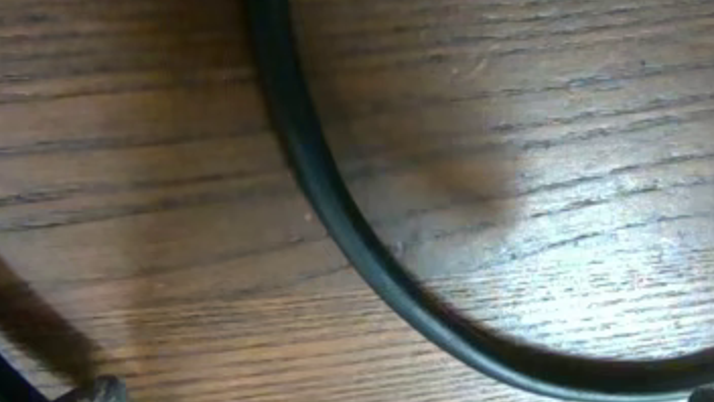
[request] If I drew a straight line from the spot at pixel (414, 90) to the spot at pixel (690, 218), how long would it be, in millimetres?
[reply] 60mm
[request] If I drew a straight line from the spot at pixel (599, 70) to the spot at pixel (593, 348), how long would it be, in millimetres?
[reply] 57mm
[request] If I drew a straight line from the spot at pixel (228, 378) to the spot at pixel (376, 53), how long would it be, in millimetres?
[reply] 58mm
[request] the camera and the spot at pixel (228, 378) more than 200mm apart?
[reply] no
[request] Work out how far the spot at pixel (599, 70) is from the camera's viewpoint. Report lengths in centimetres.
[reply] 9.7cm
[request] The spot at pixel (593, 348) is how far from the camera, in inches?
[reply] 4.9in
